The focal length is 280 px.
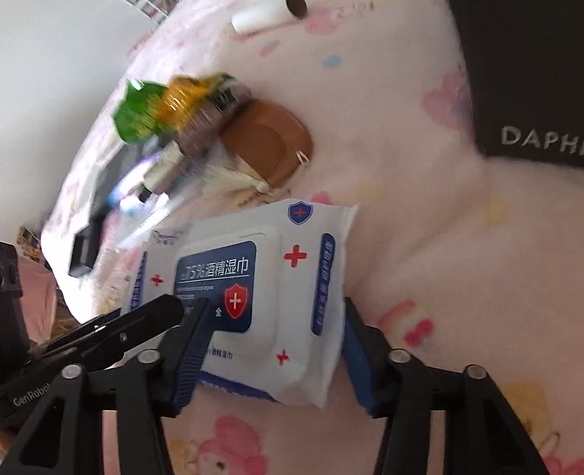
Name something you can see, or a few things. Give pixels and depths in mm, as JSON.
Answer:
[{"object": "pink fleece blanket", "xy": [476, 260], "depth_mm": 99}, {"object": "white roll", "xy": [267, 14], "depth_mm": 250}]

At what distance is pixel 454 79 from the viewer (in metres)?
0.130

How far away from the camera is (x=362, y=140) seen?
15.0cm

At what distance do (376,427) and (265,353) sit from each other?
0.198 ft

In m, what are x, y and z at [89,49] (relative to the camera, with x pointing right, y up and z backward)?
(-1.636, 1.556, -1.388)

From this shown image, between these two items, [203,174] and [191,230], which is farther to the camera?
[203,174]

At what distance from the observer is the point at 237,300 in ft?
0.414

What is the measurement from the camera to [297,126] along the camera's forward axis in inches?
7.00

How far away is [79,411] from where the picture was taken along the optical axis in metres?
0.044

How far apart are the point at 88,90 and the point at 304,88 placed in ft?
7.815

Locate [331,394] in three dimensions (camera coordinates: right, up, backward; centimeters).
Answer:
(1.9, -7.0, -10.9)

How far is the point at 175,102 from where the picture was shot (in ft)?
0.714

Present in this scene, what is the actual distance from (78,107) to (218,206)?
233.4 cm

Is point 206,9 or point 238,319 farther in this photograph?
point 206,9

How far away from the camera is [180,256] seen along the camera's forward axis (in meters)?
0.166

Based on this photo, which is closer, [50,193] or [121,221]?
[121,221]

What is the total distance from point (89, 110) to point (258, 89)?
228.9 cm

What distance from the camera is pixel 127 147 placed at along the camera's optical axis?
30.4 cm
